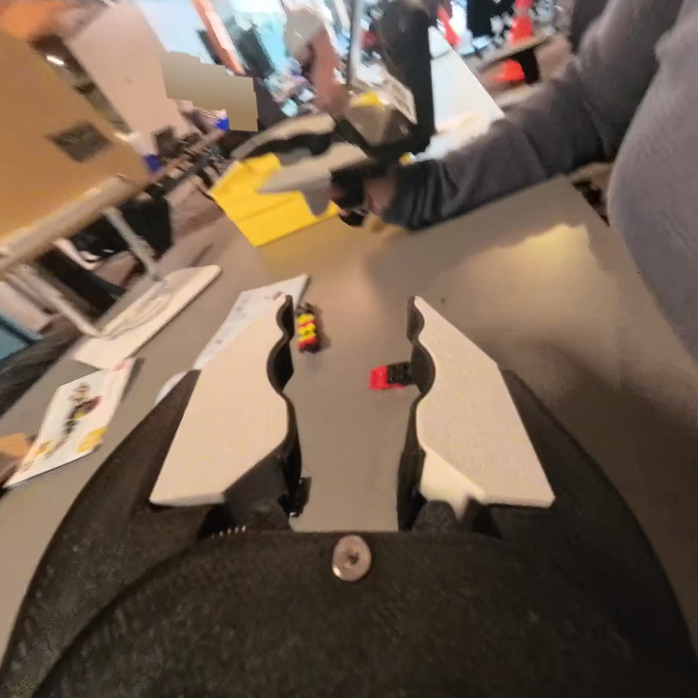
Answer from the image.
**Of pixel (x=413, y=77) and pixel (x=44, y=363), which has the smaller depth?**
pixel (x=413, y=77)

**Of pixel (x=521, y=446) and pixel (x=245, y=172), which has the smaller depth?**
pixel (x=521, y=446)

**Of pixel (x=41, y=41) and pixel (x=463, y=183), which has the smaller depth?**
pixel (x=463, y=183)

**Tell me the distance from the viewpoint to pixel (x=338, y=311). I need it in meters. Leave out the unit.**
0.331

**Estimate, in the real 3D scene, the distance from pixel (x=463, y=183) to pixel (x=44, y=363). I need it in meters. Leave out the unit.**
3.675

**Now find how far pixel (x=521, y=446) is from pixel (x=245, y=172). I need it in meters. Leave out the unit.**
0.660

